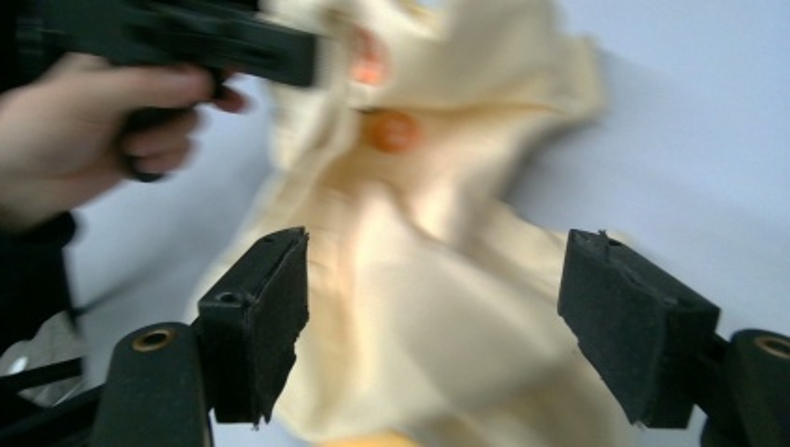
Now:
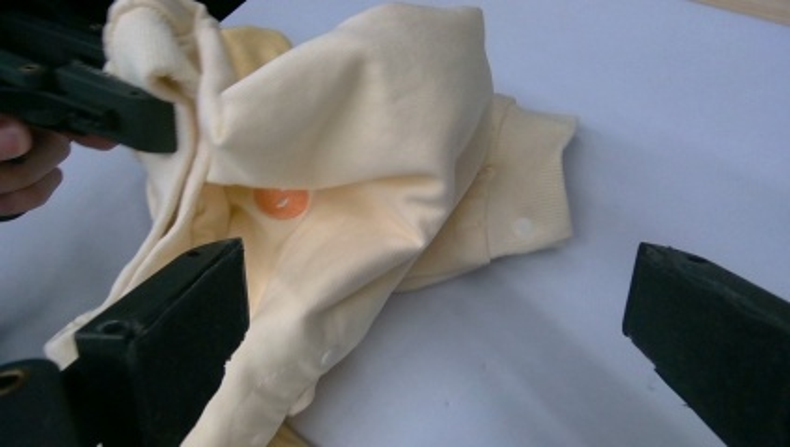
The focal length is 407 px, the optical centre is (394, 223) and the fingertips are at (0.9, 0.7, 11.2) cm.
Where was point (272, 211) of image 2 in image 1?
[387, 146]
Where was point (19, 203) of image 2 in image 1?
[169, 163]
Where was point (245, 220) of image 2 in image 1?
[359, 160]
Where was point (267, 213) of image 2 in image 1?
[380, 149]
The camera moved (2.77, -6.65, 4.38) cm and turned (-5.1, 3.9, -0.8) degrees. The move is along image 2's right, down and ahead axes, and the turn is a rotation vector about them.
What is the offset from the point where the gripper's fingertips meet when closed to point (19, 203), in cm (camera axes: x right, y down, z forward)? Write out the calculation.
Same point in image 1: (169, 163)
Lens distortion: small
Corrected for the turn = (169, 163) rotated by (5.1, -3.9, 0.8) degrees = (128, 118)
Parallax in x = 128 - 19 = 109 px
Pixels from centre = 128 - 394 = -266 px
Depth = (focal length × move right - pixels from centre × move ahead) / parallax = (407 × 2.77 - (-266) × 4.38) / 109 = (1127.39 - (-1165.08)) / 109 = 2292.47 / 109 = 21.0 cm
Right of the camera ≈ -19.6 cm
Down from the camera ≈ -1.0 cm
Offset = (right, down, depth) - fingertips = (-19.6, -1.0, 21.0) - (0.9, 0.7, 11.2) = (-20.5, -1.7, 9.8) cm
If I closed now, would that point be between the fingertips? no
